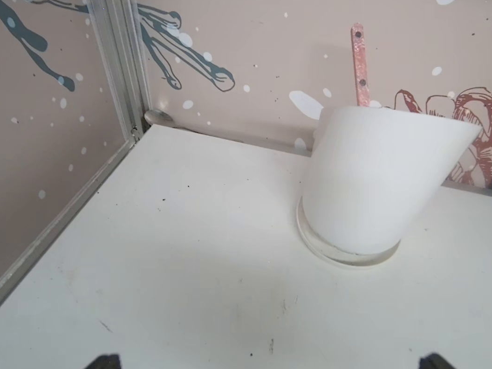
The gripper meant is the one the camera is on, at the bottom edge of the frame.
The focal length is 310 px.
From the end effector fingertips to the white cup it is 18.7 centimetres.
